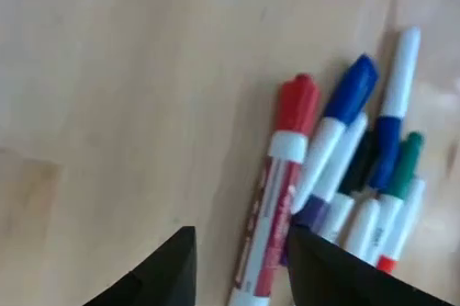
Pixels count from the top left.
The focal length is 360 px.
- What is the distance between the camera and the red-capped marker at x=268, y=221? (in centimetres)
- approx. 16cm
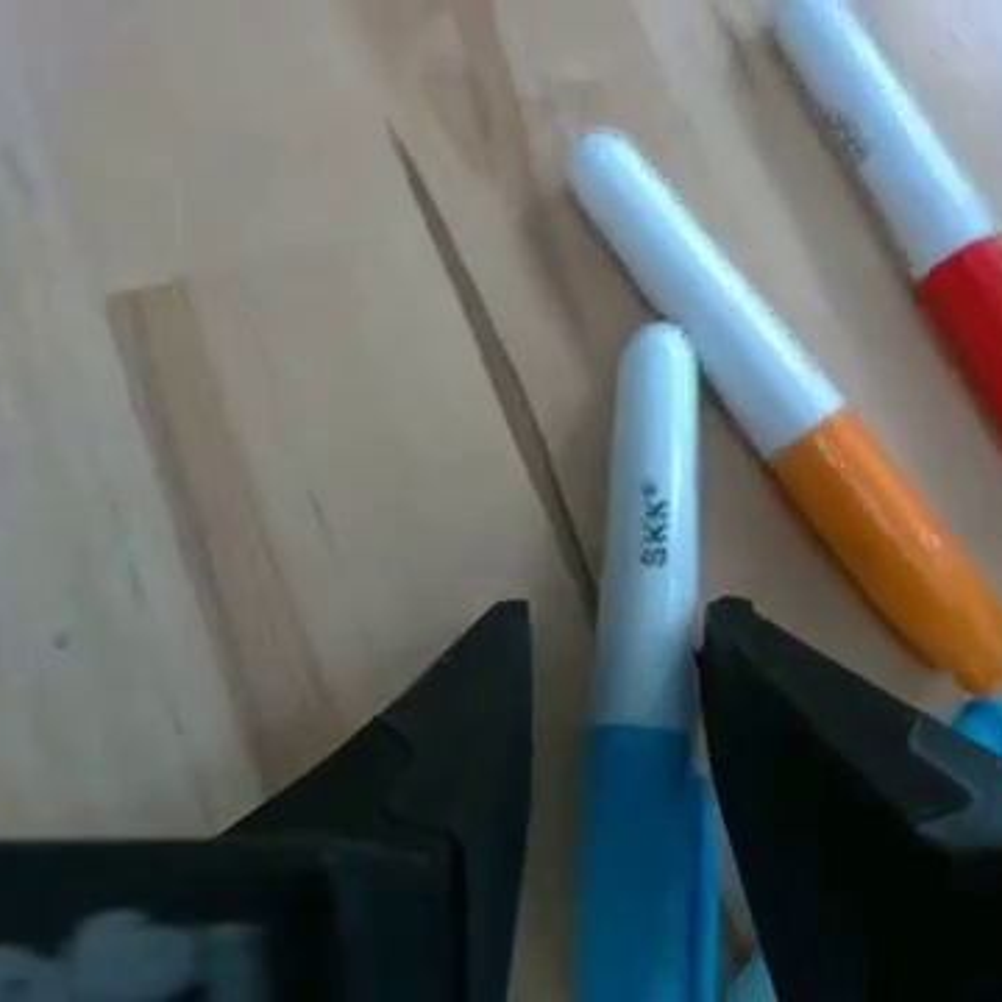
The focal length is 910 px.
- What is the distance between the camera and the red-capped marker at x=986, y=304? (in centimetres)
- approx. 12cm
